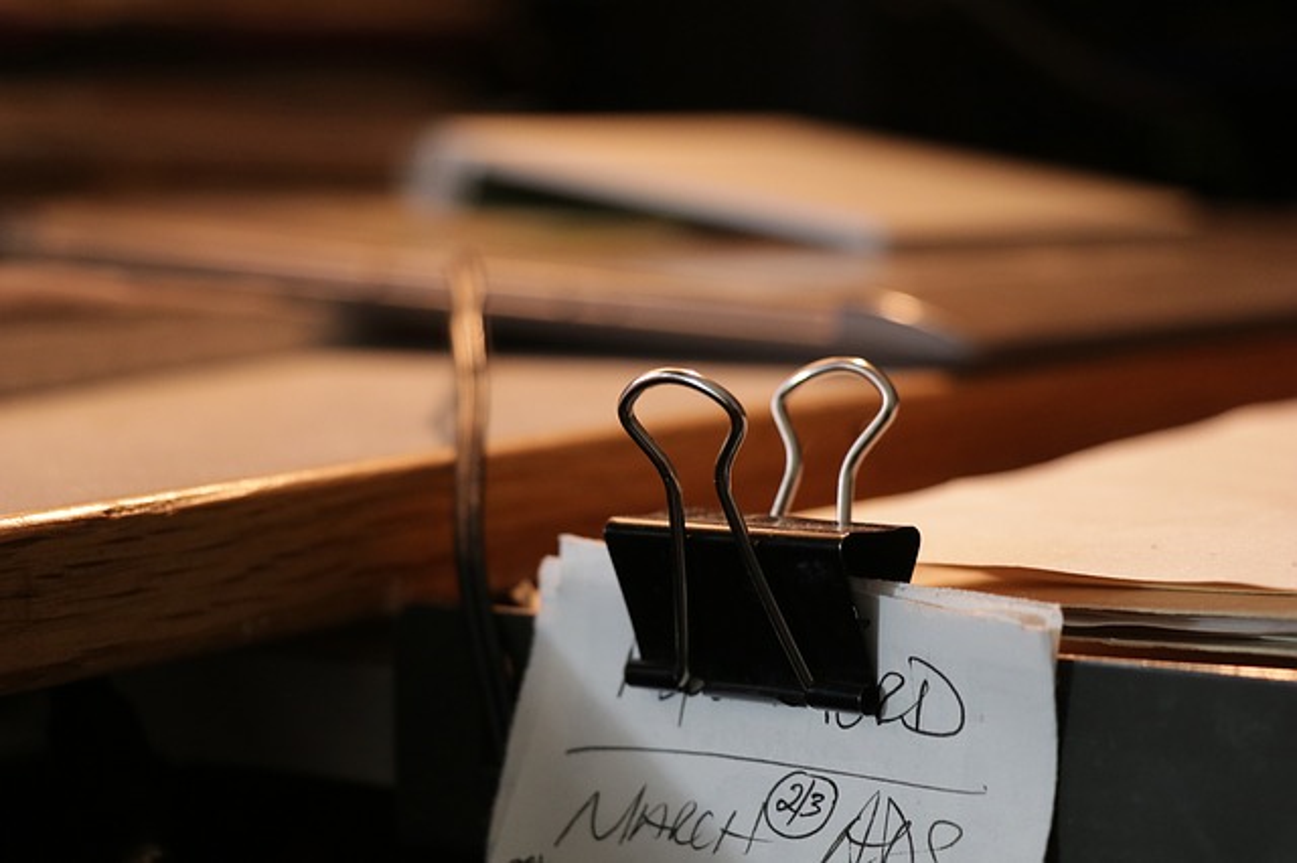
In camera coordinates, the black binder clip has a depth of 280 millimeters.
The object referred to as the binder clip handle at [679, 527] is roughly 33 millimeters long.
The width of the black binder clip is 32 millimeters.
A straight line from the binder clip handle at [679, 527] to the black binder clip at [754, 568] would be 10 millimeters long.
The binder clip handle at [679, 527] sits 285 millimeters from the camera.
